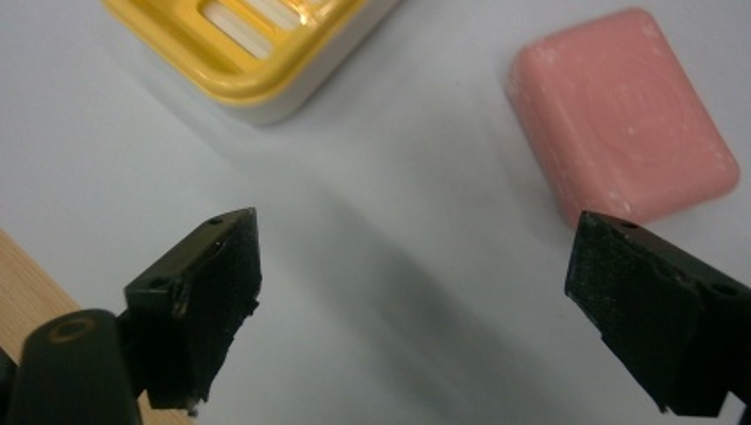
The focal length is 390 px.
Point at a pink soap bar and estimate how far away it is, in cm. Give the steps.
Pixel: (634, 156)
Opposite edges: (575, 29), (662, 216)
Span in pixels = √((662 − 575)² + (216 − 29)²) = 206 px
Physical span ≈ 7.2 cm
Depth = focal length × physical span / span in pixels = 390 × 7.2 / 206 = 13.6 cm
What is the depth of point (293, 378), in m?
0.148
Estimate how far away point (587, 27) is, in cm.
14.0
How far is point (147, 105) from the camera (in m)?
0.171
